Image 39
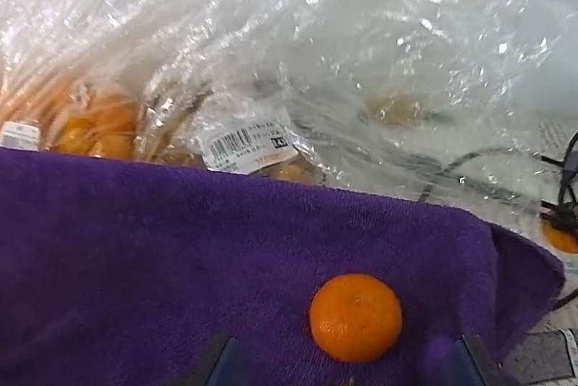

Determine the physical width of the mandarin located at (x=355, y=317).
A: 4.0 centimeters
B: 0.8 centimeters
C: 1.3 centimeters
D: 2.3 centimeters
A
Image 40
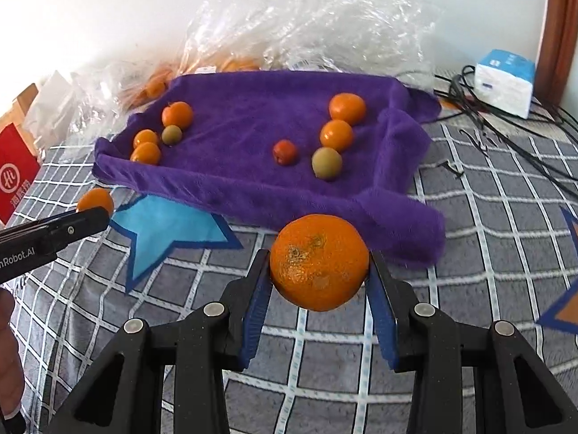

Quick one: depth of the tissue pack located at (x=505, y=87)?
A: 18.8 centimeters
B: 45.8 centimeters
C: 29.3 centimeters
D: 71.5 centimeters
C
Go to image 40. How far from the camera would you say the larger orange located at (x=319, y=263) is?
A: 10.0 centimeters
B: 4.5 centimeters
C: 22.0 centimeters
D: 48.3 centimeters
A
